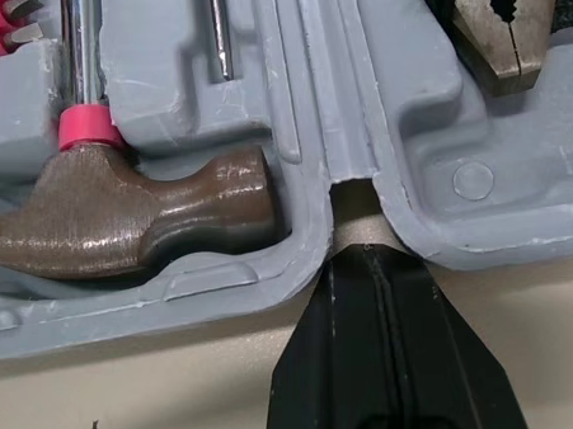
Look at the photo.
From the lens, the brown-headed steel hammer at <94, 216> is about 0.098 m away.
The range from the camera to pixel <306, 235> is 0.085 m.
Seen from the camera, pixel <470, 28> lies at a depth of 0.091 m.
By my estimate, pixel <125, 383> is 0.105 m from the camera.
In camera coordinates, pixel <130, 67> has a depth of 0.103 m.
Pixel <193, 159> lies at roughly 0.104 m from the camera.
The distance from pixel <470, 28> to the brown-headed steel hammer at <94, 216> is 0.080 m.
